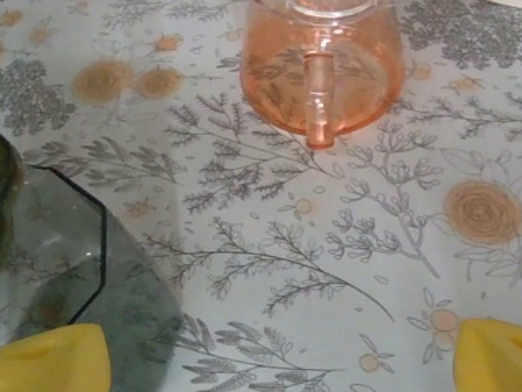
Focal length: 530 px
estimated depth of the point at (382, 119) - 0.325 meters
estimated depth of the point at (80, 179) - 0.328 meters
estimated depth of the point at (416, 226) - 0.288 meters
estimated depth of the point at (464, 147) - 0.309 meters
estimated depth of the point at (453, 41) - 0.351 meters
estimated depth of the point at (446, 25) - 0.359 meters
